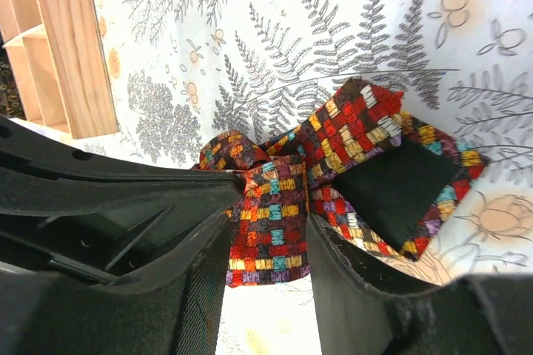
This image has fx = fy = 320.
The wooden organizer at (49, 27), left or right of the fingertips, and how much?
left by 212 mm
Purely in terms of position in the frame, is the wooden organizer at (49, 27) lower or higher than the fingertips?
higher
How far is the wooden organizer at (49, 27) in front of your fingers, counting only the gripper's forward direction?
about 225 mm
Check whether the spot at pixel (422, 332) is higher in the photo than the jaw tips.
no
